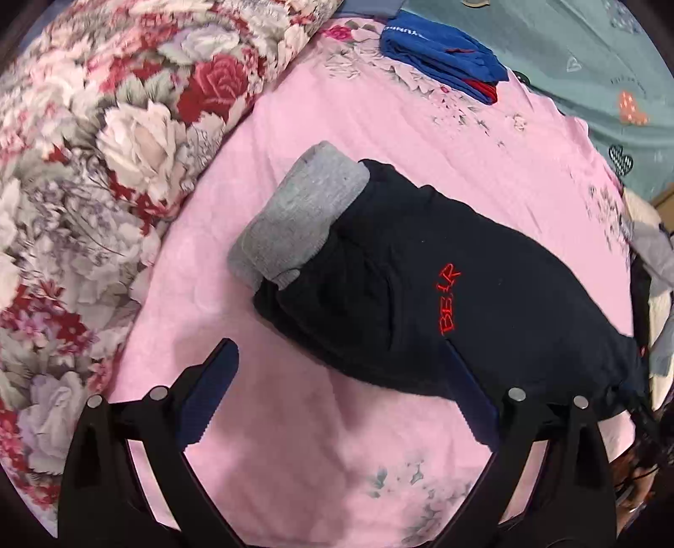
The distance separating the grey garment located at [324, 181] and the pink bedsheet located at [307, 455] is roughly 16.7 centimetres.
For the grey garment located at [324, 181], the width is 3.9 centimetres.
